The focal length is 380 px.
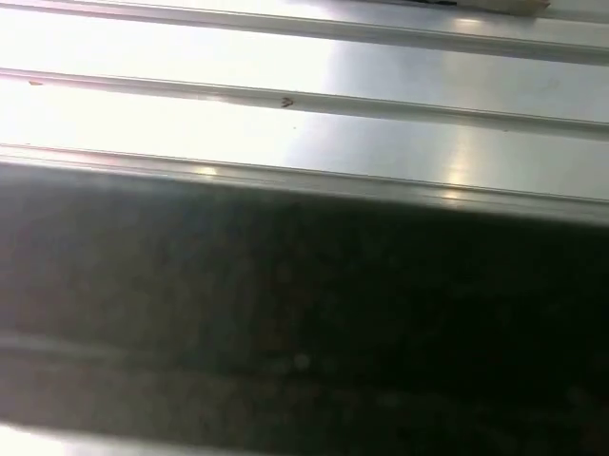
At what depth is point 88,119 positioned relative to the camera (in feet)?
0.63

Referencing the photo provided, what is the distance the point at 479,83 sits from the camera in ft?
0.63

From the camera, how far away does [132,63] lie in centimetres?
19.4

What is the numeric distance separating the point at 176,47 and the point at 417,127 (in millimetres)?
131

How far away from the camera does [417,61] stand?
0.20 m

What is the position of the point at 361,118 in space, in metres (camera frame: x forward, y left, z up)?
(0.193, -0.030, 0.058)

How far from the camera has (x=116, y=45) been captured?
7.70 inches

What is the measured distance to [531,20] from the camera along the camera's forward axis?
0.20m

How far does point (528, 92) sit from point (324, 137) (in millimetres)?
108

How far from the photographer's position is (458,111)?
0.628 feet

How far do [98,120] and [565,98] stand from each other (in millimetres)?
239

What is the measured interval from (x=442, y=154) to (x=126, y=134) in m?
0.16

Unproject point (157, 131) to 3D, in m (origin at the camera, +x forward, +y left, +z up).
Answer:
(0.190, 0.073, 0.051)

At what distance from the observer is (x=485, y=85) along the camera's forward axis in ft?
0.63

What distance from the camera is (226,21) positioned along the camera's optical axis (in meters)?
0.20

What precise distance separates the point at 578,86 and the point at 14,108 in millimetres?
289

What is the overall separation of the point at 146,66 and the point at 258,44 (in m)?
0.06

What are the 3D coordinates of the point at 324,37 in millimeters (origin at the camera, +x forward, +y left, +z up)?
(198, -12, 103)
